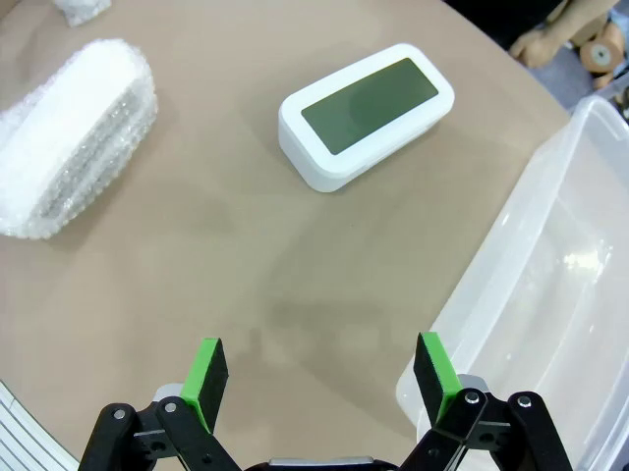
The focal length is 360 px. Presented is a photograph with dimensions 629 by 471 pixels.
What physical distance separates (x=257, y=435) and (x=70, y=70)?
29.1cm

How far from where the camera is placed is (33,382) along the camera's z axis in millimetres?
218

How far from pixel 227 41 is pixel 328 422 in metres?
0.34

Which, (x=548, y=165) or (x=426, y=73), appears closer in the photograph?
(x=548, y=165)

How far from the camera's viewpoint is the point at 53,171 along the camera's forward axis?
17.4 cm

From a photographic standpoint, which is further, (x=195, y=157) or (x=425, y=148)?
(x=425, y=148)

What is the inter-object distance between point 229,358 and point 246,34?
0.28m

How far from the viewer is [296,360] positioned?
10.10 inches

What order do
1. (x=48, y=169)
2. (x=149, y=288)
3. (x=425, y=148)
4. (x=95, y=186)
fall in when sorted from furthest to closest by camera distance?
1. (x=425, y=148)
2. (x=149, y=288)
3. (x=95, y=186)
4. (x=48, y=169)

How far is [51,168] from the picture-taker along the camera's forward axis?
0.569 ft

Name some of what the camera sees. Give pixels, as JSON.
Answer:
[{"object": "clear tub", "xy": [550, 245]}]

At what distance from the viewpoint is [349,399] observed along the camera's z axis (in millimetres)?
258

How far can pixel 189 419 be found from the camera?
0.09 metres

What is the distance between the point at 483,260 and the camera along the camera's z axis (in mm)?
276

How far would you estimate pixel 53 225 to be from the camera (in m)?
0.20

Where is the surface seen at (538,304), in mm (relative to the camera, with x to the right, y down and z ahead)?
(214, 59, 294)

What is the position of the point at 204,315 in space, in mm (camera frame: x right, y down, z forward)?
(-81, 53, 251)

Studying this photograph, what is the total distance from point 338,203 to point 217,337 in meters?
0.14
